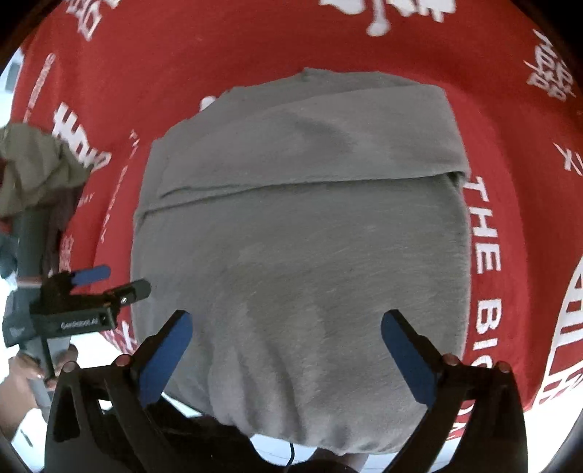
[request] Please tell me the depth of point (160, 119) as seen from the camera.
1: 17.5 centimeters
2: 36.7 centimeters
[reply] 2
[request] If I drew a straight line from point (160, 119) to point (295, 103), how long would it be?
1: 20.1 centimeters
2: 33.2 centimeters
[reply] 2
[request] In this image, which is closer: point (331, 384) or point (106, 242)?
1: point (331, 384)
2: point (106, 242)
[reply] 1
